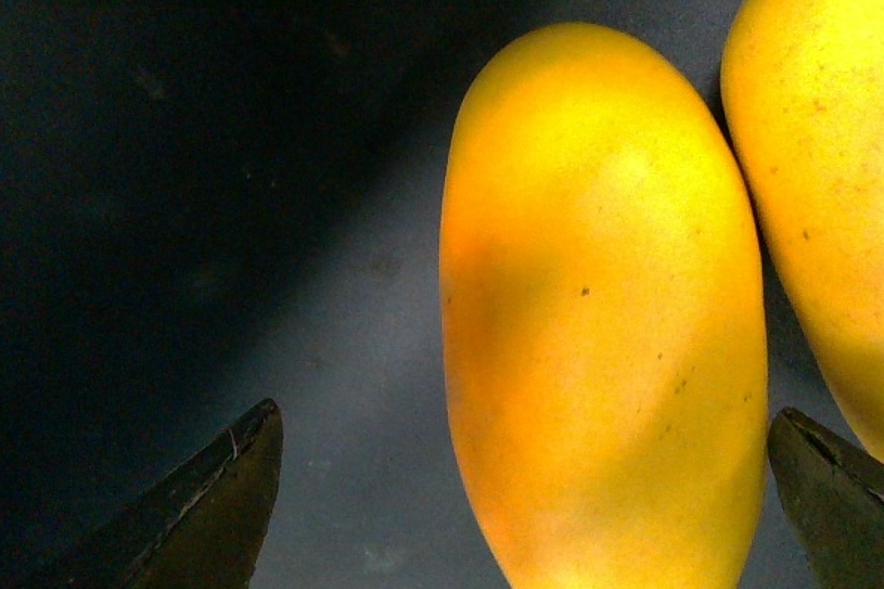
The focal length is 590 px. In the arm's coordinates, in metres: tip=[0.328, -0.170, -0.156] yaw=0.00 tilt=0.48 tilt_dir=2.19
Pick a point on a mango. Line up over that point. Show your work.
Mango: at (604, 330)
Spot straight below the gripper: (523, 425)
Error right in the image ≈ 0.014 m
Error up in the image ≈ 0.020 m
Image right, in the arm's axes = (cos(yaw), sin(yaw)) = (cos(0.00), sin(0.00)) = (1.000, 0.000)
Image up, in the arm's axes = (-sin(yaw), cos(yaw)) = (0.000, 1.000)
Move = error right × image right + error up × image up = 0.014 × (1.000, 0.000) + 0.020 × (0.000, 1.000) = (0.014, 0.020) m
Goal = tip + move = (0.328, -0.170) + (0.014, 0.020) = (0.342, -0.150) m
Distance to move = √(0.014² + 0.020²) = 0.024 m
Lined up before moving (within 0.02 m)? 0.024 ≥ 0.02, so no
